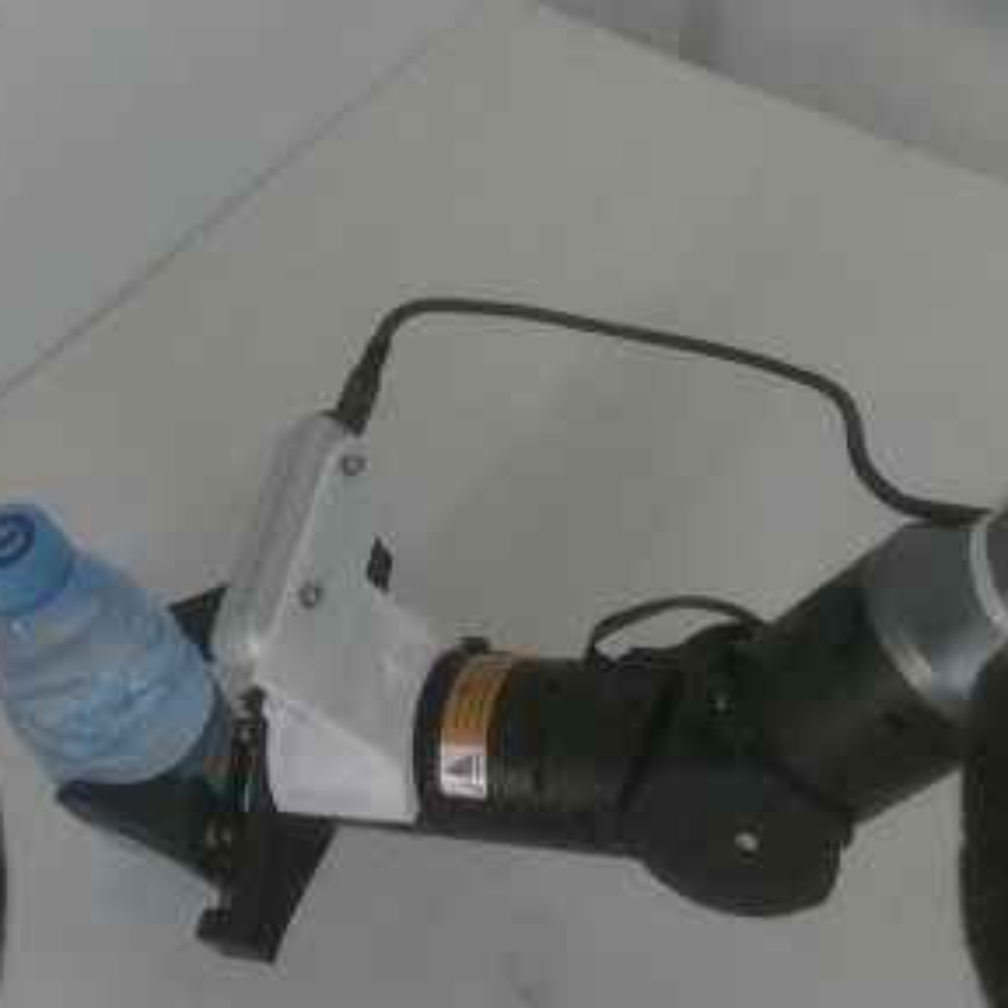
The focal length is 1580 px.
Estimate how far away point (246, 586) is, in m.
0.45
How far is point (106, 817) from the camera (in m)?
0.52
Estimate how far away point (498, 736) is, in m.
0.45
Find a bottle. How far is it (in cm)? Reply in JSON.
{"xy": [103, 680], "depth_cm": 48.5}
